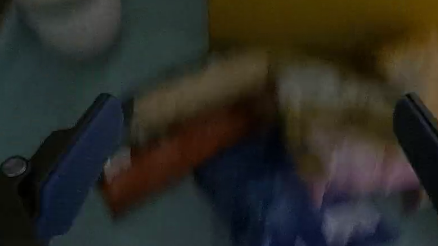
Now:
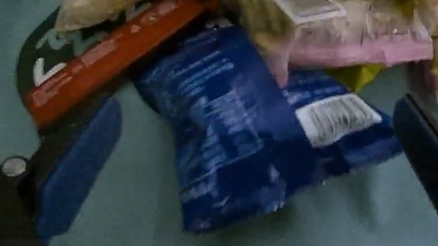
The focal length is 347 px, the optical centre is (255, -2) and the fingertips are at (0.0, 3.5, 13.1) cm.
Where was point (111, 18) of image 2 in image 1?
[174, 123]
